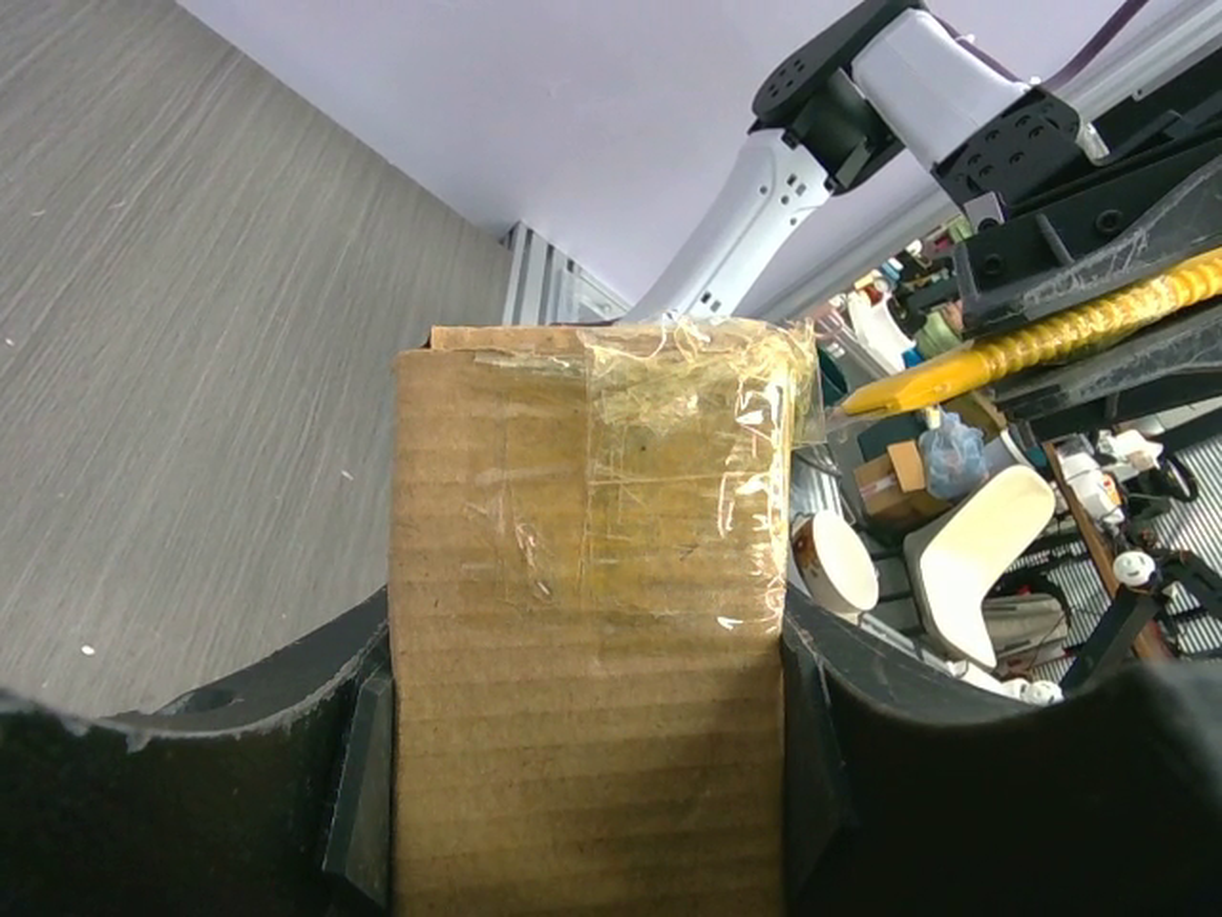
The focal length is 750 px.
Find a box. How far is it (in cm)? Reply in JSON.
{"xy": [587, 526], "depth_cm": 9.7}
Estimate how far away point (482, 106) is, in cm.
70.8
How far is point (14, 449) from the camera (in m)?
0.370
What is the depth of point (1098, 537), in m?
2.525
